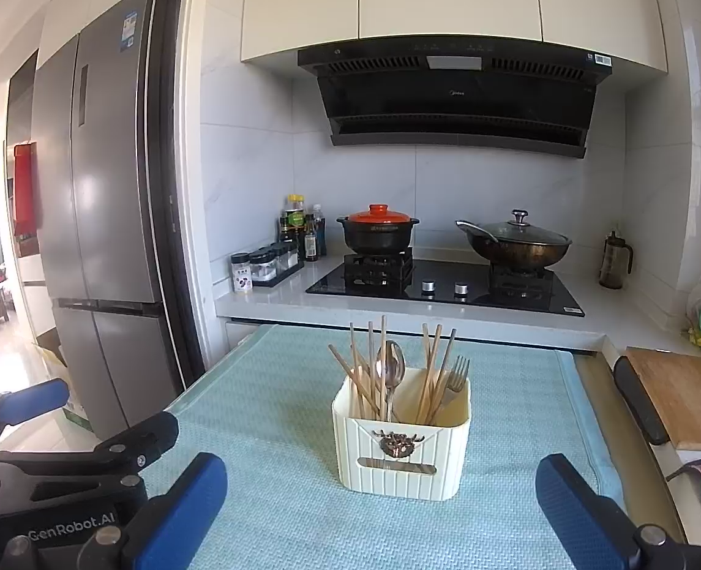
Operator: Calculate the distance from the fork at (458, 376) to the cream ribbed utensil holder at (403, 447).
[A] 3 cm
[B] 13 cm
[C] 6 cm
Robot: B
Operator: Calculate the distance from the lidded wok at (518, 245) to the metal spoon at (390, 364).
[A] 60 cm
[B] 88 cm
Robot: A
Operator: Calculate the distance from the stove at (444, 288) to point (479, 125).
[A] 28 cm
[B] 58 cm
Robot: B
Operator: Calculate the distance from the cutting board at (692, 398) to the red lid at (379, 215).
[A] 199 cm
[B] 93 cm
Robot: B
